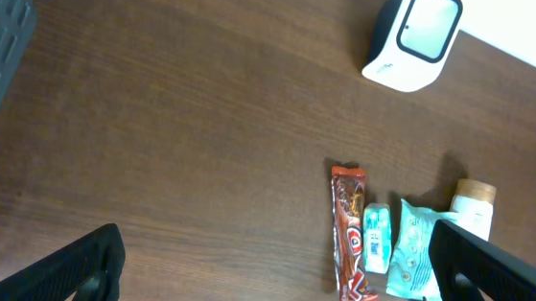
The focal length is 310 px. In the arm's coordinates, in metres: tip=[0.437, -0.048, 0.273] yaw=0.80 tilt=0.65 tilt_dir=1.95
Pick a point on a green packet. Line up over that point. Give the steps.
Green packet: at (377, 215)
Going straight down, the gripper lands at: (206, 186)
Gap right in the image ≈ 0.207 m
Gap up in the image ≈ -0.035 m
Image right, in the arm's axes = (cos(yaw), sin(yaw)) = (cos(0.80), sin(0.80)) = (0.697, 0.717)
Image up, in the arm's axes = (-sin(yaw), cos(yaw)) = (-0.717, 0.697)
Move = gap right × image right + gap up × image up = 0.207 × (0.697, 0.717) + (-0.035) × (-0.717, 0.697) = (0.169, 0.124) m
Goal = tip + move = (0.437, -0.048) + (0.169, 0.124) = (0.606, 0.076) m
Distance to move = √(0.169² + 0.124²) = 0.210 m
Already lined up (within 0.02 m)? 0.210 ≥ 0.02, so no
